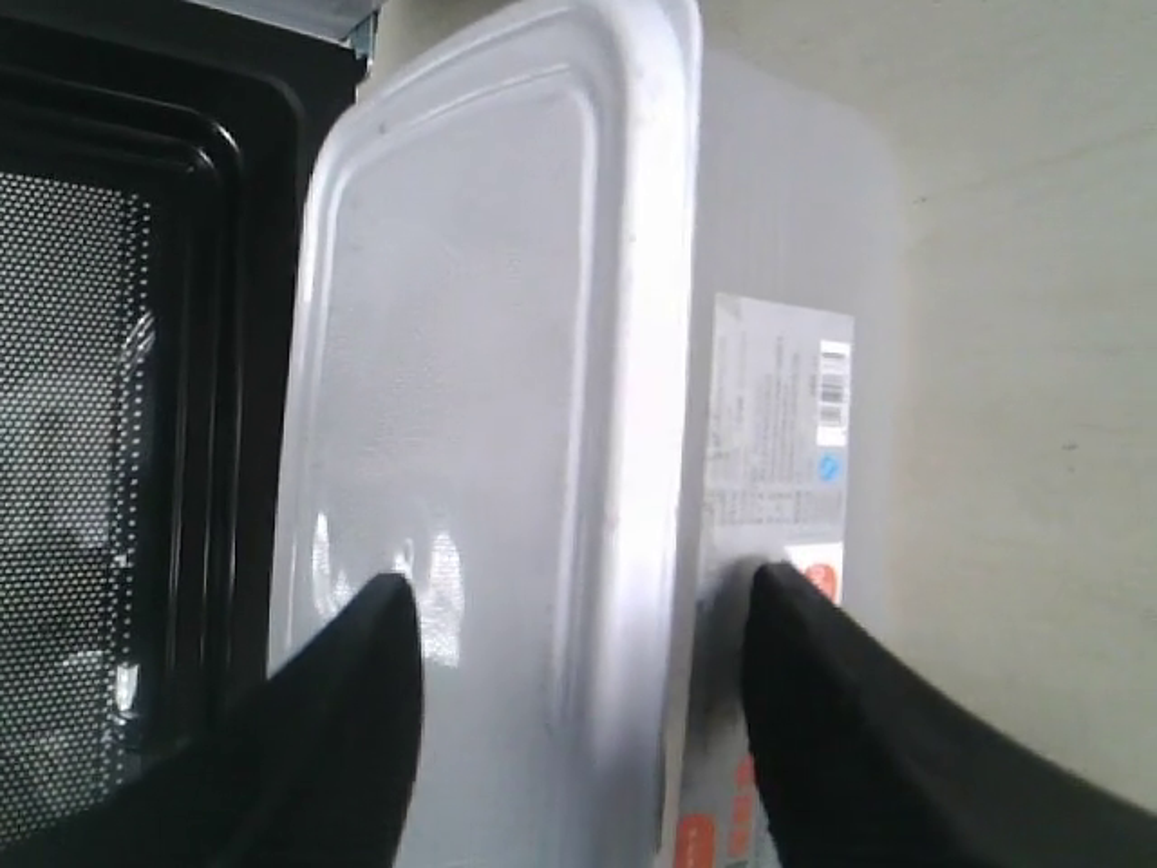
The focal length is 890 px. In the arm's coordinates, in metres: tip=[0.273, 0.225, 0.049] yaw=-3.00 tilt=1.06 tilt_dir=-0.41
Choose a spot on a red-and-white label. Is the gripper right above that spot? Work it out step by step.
Red-and-white label: pixel (780, 452)
Spot straight below the gripper: (586, 648)
Error right in the picture ≈ 0.008 m
Error up in the picture ≈ 0.027 m
Picture right, in the arm's axes = (cos(yaw), sin(yaw)) = (cos(-3.00), sin(-3.00)) = (-0.990, -0.141)
Picture up, in the arm's axes = (-sin(yaw), cos(yaw)) = (0.141, -0.990)
Move = error right × picture right + error up × picture up = 0.008 × (-0.990, -0.141) + 0.027 × (0.141, -0.990) = (-0.004, -0.028) m
Target = tip + move = (0.273, 0.225) + (-0.004, -0.028) = (0.269, 0.197) m
Length of the move = √((-0.004)² + (-0.028)²) = 0.028 m
Lined up (within 0.02 m)? 0.028 ≥ 0.02, so no
